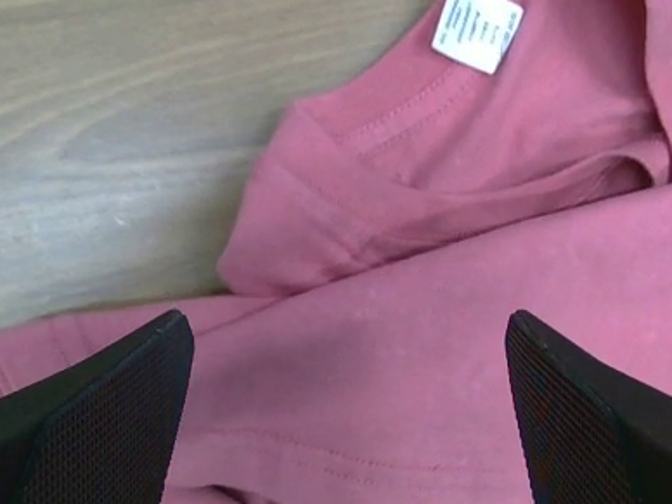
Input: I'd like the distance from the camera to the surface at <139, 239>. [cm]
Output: 22.3 cm
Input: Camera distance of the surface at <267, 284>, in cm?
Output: 21.0 cm
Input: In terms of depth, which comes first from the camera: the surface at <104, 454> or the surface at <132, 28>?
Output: The surface at <104, 454>
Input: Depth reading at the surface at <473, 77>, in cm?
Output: 23.7 cm
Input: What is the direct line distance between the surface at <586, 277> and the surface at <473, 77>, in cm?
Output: 8.0 cm
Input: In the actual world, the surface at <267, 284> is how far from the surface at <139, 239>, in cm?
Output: 4.7 cm
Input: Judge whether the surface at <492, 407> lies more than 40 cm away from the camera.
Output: No
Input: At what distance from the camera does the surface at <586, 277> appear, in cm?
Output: 22.1 cm
